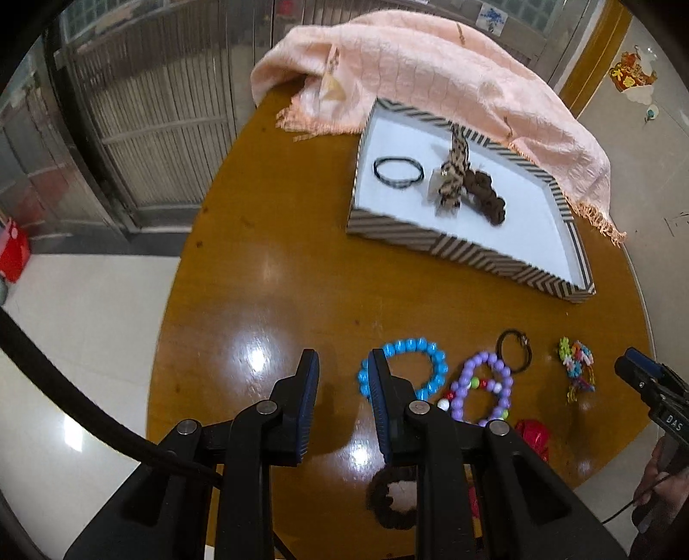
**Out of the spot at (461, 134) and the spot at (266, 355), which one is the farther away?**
The more distant is the spot at (461, 134).

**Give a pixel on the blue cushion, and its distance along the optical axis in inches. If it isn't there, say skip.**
skip

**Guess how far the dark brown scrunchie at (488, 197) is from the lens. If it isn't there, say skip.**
Roughly 10.0 inches.

